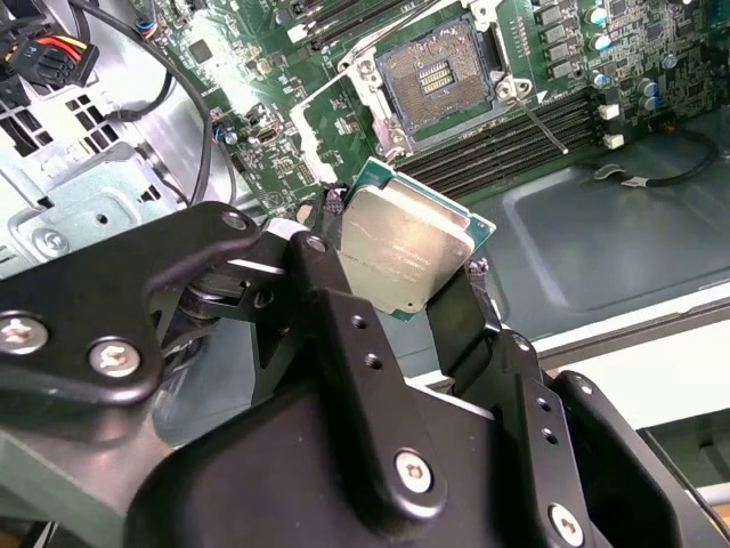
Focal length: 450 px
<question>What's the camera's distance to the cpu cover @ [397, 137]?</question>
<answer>11.4 inches</answer>
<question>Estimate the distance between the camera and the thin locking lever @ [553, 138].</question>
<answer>11.4 inches</answer>
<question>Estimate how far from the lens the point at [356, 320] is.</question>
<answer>3.5 inches</answer>
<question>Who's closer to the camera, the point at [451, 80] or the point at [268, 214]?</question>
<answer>the point at [451, 80]</answer>
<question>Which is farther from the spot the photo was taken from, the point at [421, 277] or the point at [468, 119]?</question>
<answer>the point at [468, 119]</answer>
